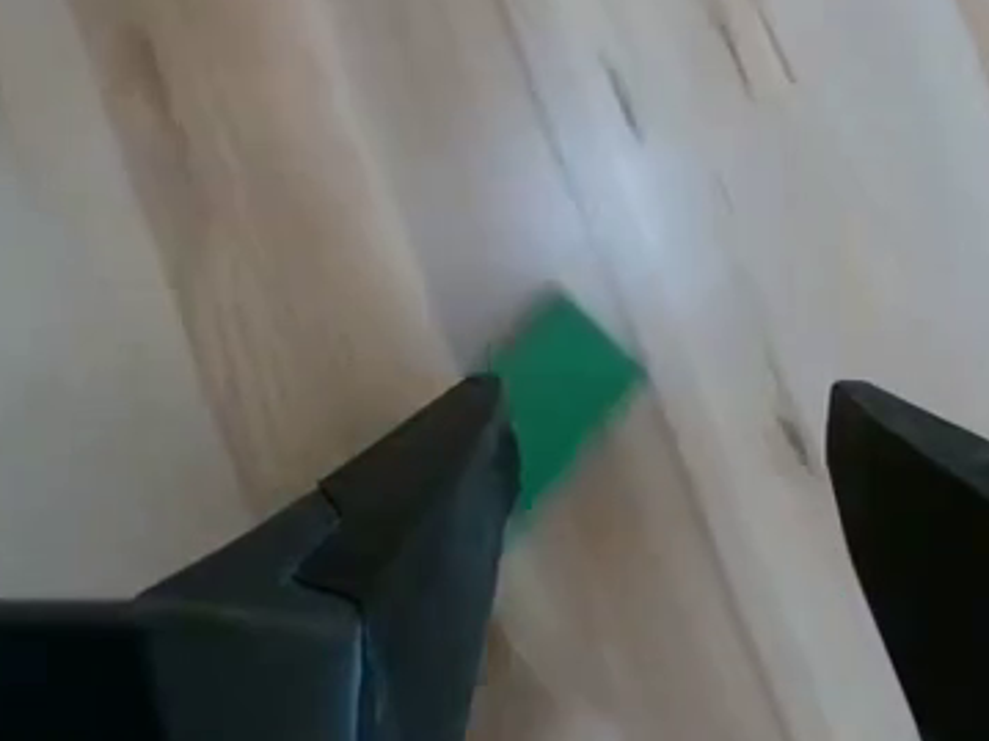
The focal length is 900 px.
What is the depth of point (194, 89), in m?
0.17
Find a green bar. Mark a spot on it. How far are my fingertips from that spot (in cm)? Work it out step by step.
Where the fingertips would meet: at (683, 412), depth ~ 10.9 cm
Green bar: at (563, 392), depth ~ 16.0 cm
Ahead = object depth - fingertip depth = 16.0 - 10.9 = 5.1 cm
Right of the fingertips ~ -1.6 cm
Down from the fingertips ~ 0.5 cm
Straight-line distance = sqrt(ahead**2 + right**2 + down**2) = sqrt(5.1**2 + (-1.6)**2 + 0.5**2) = 5.4 cm
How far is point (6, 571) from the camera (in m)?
0.15
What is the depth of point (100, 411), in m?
0.16
